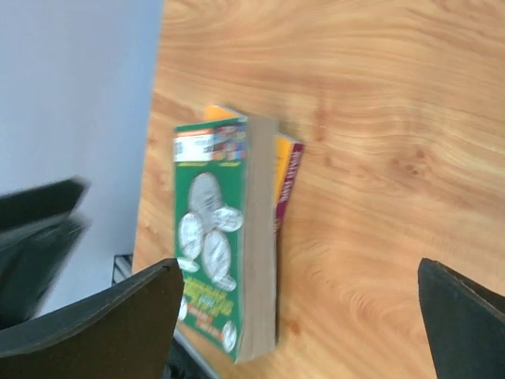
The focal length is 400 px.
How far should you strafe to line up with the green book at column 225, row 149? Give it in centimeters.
5.6 centimeters to the left
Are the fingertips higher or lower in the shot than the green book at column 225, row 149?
lower
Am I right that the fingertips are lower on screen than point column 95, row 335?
no
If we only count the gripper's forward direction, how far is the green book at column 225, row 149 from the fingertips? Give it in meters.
roughly 0.179 meters
